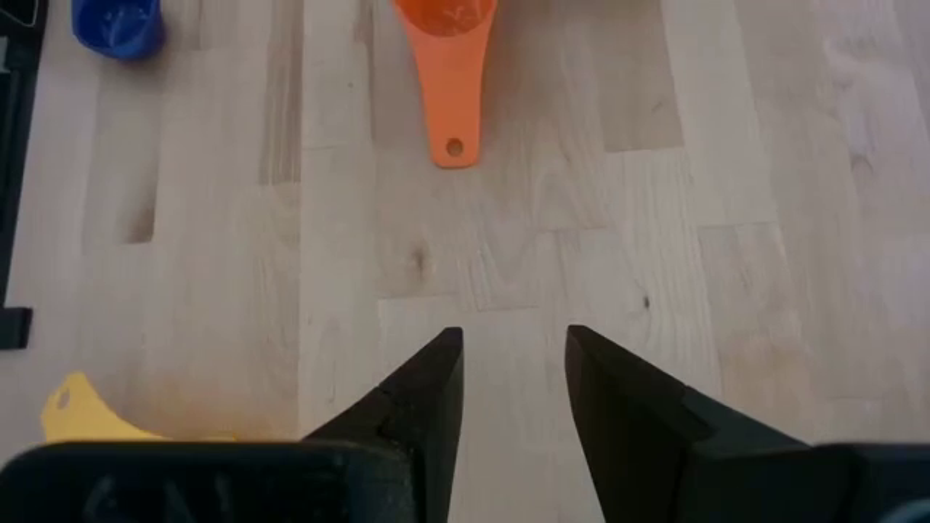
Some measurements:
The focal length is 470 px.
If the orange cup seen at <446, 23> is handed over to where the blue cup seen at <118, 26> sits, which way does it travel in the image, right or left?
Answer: left
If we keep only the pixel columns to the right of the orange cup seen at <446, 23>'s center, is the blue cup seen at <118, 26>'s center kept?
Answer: no
